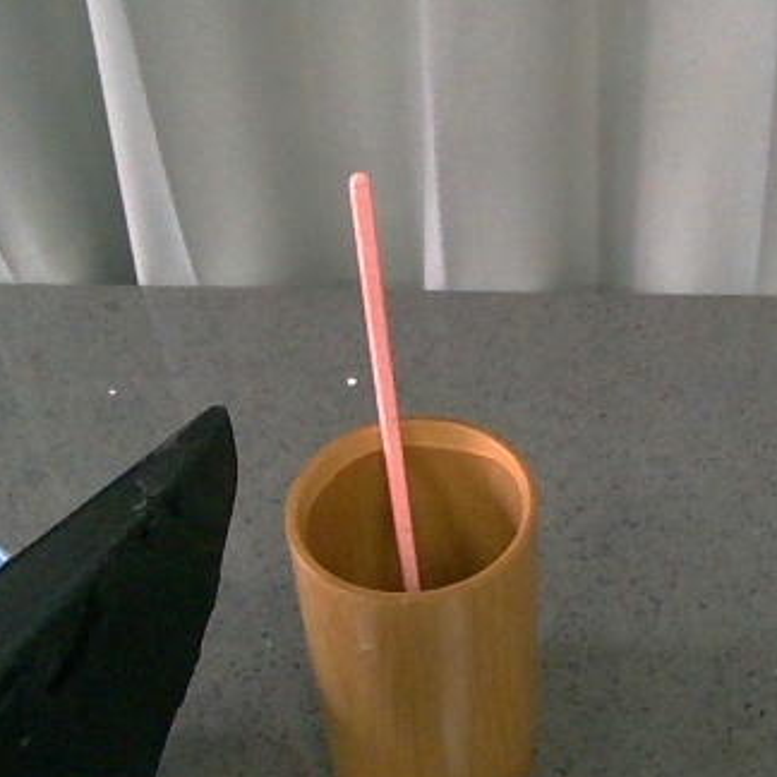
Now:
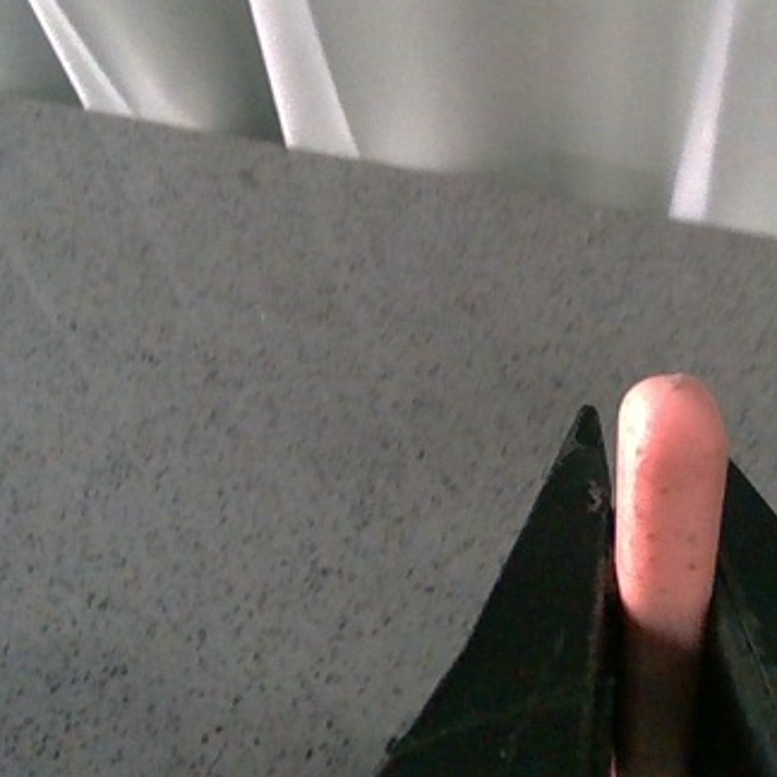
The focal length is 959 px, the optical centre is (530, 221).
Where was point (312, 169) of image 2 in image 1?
[160, 302]
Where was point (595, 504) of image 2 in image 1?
on the gripper
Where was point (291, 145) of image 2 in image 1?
[143, 284]
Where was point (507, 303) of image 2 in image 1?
[316, 345]
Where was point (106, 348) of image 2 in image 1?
[16, 414]
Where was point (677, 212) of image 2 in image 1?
[428, 283]
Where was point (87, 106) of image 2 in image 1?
out of view
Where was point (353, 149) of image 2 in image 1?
[193, 278]
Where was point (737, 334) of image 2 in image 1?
[473, 339]
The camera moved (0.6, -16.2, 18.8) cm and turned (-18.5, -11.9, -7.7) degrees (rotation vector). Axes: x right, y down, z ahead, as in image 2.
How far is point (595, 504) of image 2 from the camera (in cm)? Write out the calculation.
Same point in image 1: it moves with the camera, so can't triangulate
Depth by eye ~ 8.1 cm
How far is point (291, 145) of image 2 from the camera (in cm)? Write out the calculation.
Same point in image 1: (143, 284)
Lens distortion: small
Without the rotation = (143, 284) rotated by (18.5, 11.9, 7.7) degrees = (366, -65)
Disparity in y = -65 - 145 = -210 px
Pixels from centre = -65 - 221 = -286 px
Depth = (focal length * move down - pixels from centre * move ahead) / disparity = (959 * (-16.2) - (-286) * 18.8) / (-210) = (-15535.8 - (-5376.8)) / (-210) = -10159 / (-210) = 48.4 cm
